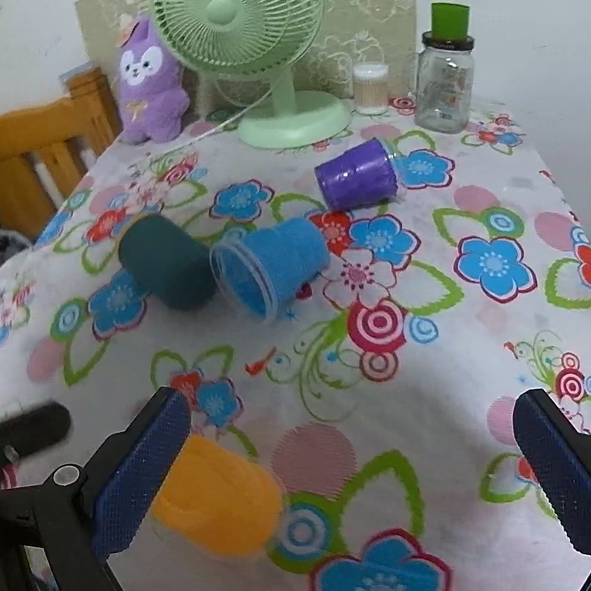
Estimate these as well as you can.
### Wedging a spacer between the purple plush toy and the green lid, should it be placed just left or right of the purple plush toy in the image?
right

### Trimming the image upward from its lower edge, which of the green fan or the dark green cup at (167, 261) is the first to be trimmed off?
the dark green cup

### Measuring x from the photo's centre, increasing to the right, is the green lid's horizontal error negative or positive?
positive

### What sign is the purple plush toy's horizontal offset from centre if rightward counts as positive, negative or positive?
negative

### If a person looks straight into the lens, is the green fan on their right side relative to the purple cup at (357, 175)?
yes

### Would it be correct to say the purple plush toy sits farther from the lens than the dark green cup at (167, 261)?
yes

